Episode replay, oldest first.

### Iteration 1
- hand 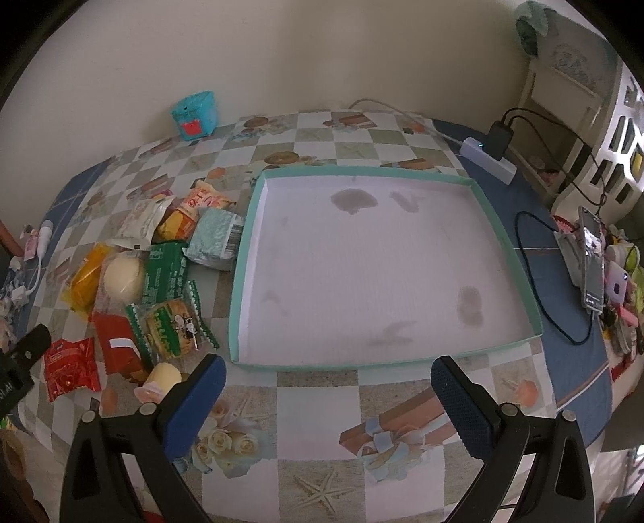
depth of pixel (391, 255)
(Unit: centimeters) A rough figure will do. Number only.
25
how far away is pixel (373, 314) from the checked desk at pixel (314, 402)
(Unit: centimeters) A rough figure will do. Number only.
9
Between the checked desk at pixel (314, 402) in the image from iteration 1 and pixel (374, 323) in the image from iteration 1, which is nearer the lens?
checked desk at pixel (314, 402) in the image from iteration 1
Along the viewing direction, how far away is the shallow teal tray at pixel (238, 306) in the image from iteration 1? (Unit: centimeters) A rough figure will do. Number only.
20

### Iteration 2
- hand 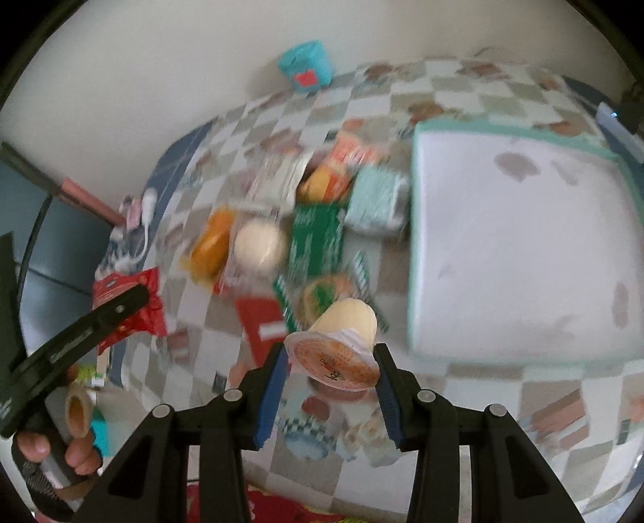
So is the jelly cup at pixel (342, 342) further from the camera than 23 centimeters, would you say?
No

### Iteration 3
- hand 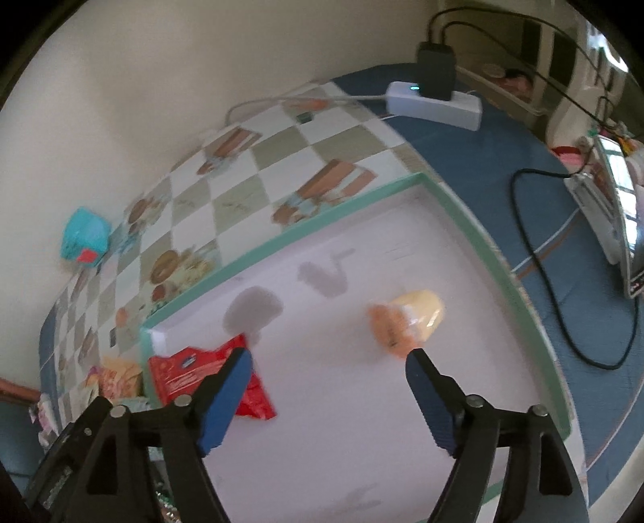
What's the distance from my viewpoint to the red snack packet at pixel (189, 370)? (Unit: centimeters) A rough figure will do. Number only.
14
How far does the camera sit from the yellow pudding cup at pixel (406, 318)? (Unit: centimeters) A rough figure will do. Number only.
12
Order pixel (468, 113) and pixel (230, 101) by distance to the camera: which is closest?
pixel (468, 113)
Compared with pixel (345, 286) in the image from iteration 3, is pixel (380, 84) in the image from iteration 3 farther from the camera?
Yes
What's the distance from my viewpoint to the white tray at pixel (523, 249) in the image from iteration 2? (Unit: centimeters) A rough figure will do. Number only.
16

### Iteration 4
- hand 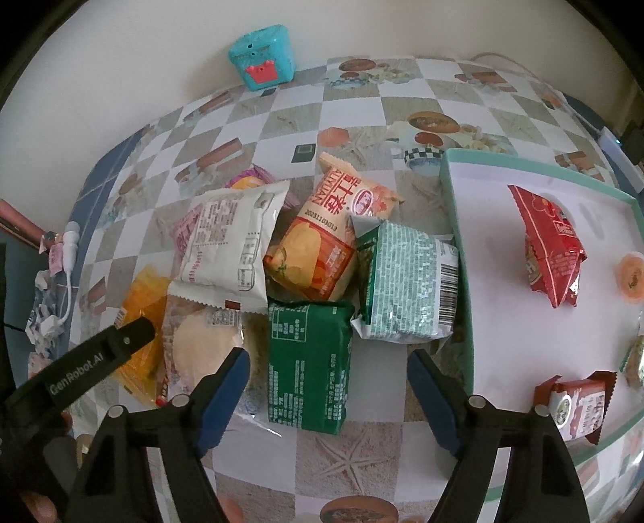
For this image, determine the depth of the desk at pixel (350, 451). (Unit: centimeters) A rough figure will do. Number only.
13
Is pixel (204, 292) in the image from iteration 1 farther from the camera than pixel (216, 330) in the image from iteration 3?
Yes
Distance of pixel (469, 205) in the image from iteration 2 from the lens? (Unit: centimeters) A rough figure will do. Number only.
19

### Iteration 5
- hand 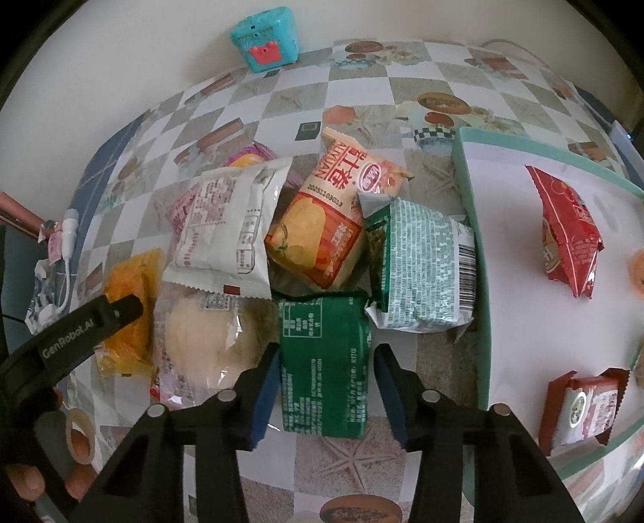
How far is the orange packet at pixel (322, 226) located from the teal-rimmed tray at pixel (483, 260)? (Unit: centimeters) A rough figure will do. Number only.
8
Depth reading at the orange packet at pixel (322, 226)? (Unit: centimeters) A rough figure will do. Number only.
12
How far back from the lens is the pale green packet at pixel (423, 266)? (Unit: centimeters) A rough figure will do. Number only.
11
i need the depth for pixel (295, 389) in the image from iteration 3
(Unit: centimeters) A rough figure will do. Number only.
17
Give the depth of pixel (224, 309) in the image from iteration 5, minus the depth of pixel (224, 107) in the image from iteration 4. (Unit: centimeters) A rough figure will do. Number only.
-16

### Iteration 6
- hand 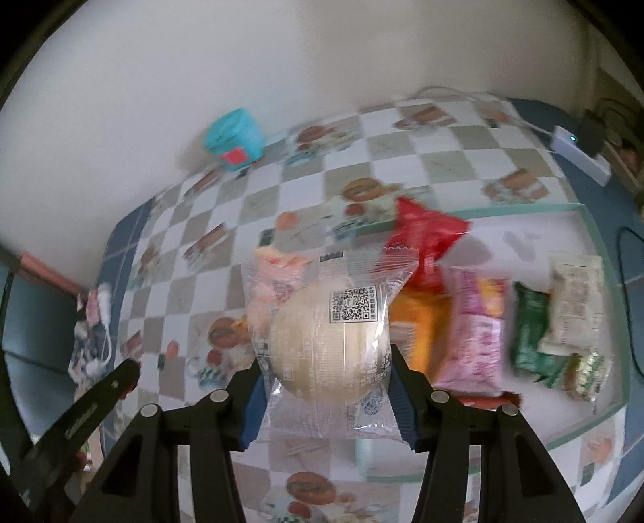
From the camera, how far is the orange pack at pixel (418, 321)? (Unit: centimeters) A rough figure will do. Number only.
17
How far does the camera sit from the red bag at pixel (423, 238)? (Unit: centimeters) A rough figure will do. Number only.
19
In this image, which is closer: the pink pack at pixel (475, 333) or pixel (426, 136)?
pink pack at pixel (475, 333)
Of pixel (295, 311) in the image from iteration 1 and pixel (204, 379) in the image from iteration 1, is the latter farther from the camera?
No
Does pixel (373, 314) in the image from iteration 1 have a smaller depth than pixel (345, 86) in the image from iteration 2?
Yes
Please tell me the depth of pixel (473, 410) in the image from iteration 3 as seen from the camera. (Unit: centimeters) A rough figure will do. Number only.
6
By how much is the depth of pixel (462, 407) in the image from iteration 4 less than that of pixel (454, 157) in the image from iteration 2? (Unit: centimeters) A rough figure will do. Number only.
15
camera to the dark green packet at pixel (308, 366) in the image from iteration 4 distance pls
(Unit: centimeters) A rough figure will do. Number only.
12
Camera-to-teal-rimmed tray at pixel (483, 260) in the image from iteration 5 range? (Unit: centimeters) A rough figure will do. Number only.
10
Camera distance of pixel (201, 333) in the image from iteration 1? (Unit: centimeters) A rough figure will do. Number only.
20
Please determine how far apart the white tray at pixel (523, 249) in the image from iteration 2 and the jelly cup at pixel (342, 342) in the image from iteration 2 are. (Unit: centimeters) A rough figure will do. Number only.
18
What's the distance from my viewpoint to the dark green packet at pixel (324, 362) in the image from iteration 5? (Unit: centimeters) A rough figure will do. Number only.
11
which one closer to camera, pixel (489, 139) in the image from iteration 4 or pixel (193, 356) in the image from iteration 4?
pixel (193, 356) in the image from iteration 4
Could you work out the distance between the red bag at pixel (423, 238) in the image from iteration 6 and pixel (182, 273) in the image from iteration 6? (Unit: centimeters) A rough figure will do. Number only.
34
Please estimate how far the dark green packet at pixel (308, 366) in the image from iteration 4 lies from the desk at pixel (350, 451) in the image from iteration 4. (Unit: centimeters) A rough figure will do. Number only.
7
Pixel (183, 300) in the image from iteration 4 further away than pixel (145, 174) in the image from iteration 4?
No
